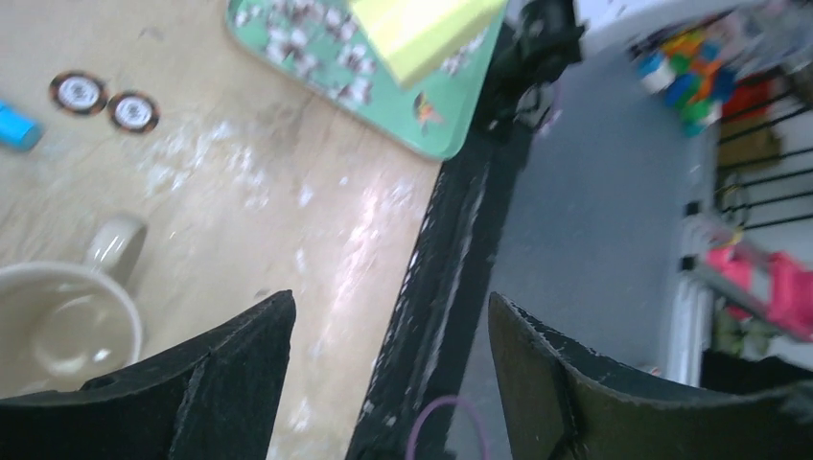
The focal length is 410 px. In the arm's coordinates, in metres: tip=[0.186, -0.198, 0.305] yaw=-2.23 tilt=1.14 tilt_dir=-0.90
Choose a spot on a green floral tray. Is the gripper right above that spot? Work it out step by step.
Green floral tray: at (300, 34)
Where the gripper would land: (264, 320)
Offset right in the picture ≈ 0.008 m
Offset up in the picture ≈ 0.316 m
Picture right, in the arm's axes = (cos(yaw), sin(yaw)) = (cos(-2.23), sin(-2.23)) = (-0.612, -0.790)
Picture up, in the arm's axes = (-sin(yaw), cos(yaw)) = (0.790, -0.612)
Move = offset right × picture right + offset up × picture up = 0.008 × (-0.612, -0.790) + 0.316 × (0.790, -0.612) = (0.245, -0.200) m
Target = tip + move = (0.186, -0.198) + (0.245, -0.200) = (0.431, -0.398) m
Length of the move = √(0.245² + (-0.200)²) = 0.316 m
Lined up (within 0.02 m)? 0.316 ≥ 0.02, so no
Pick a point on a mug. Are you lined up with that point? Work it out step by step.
Mug: at (72, 331)
Where the gripper would land: (264, 320)
Offset right in the picture ≈ -0.148 m
Offset up in the picture ≈ -0.012 m
Picture right, in the arm's axes = (cos(yaw), sin(yaw)) = (cos(-2.23), sin(-2.23)) = (-0.612, -0.790)
Picture up, in the arm's axes = (-sin(yaw), cos(yaw)) = (0.790, -0.612)
Move = offset right × picture right + offset up × picture up = -0.148 × (-0.612, -0.790) + (-0.012) × (0.790, -0.612) = (0.081, 0.124) m
Target = tip + move = (0.186, -0.198) + (0.081, 0.124) = (0.267, -0.074) m
Length of the move = √(0.081² + 0.124²) = 0.148 m
Lined up (within 0.02 m)? 0.148 ≥ 0.02, so no
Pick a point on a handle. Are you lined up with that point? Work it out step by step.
Handle: at (114, 249)
Where the gripper would land: (264, 320)
Offset right in the picture ≈ -0.109 m
Offset up in the picture ≈ 0.037 m
Picture right, in the arm's axes = (cos(yaw), sin(yaw)) = (cos(-2.23), sin(-2.23)) = (-0.612, -0.790)
Picture up, in the arm's axes = (-sin(yaw), cos(yaw)) = (0.790, -0.612)
Move = offset right × picture right + offset up × picture up = -0.109 × (-0.612, -0.790) + 0.037 × (0.790, -0.612) = (0.096, 0.063) m
Target = tip + move = (0.186, -0.198) + (0.096, 0.063) = (0.282, -0.135) m
Length of the move = √(0.096² + 0.063²) = 0.115 m
Lined up (within 0.02 m)? 0.115 ≥ 0.02, so no
